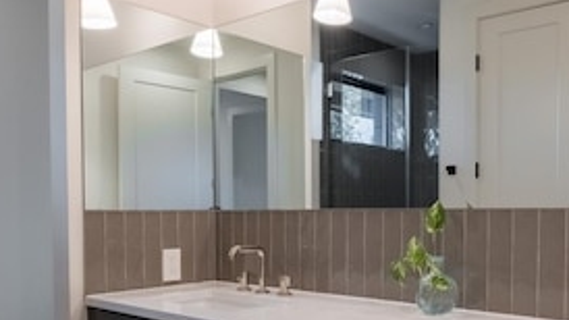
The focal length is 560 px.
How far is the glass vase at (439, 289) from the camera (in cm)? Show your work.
Edges: (436, 255), (436, 315)
True span ~ 18.0 cm
Apparent span = 315 - 255 = 60 px
Distance from the camera = focal length * true span / apparent span = 560 * 18.0 / 60 = 168.0 cm
